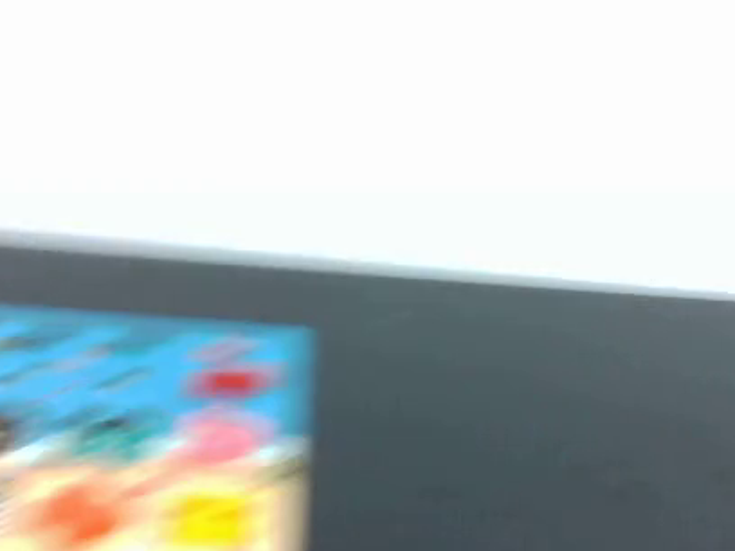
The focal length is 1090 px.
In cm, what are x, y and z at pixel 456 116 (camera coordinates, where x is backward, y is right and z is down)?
(-60.3, 4.9, -8.8)

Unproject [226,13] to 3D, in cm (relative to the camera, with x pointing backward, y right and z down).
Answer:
(-57.9, -7.4, -13.7)

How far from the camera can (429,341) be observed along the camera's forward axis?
54.2 cm

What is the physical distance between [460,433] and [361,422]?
1.72 inches

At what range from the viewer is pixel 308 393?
0.483m

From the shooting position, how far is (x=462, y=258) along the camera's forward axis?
63.7 centimetres

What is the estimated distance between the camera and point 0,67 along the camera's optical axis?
586mm

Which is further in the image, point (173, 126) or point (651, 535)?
point (173, 126)

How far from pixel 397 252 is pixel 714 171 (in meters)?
0.185

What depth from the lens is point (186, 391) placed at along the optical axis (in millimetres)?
466

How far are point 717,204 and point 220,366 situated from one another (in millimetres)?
313

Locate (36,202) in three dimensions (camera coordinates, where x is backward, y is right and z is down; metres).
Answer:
(-0.612, -0.184, -0.040)

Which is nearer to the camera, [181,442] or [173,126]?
[181,442]

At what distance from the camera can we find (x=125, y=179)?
1.997 feet

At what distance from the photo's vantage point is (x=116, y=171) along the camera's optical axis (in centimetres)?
60.7

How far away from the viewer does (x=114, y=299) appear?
1.763 ft

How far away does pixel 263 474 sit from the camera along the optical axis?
42.5 centimetres

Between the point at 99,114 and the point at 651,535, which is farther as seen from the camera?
the point at 99,114

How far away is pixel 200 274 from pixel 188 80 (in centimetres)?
10.6

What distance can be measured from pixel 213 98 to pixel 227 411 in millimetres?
207

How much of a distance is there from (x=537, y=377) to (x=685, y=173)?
0.175 meters
